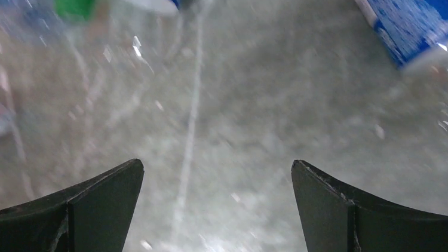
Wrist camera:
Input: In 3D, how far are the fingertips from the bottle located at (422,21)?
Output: About 15.4 centimetres.
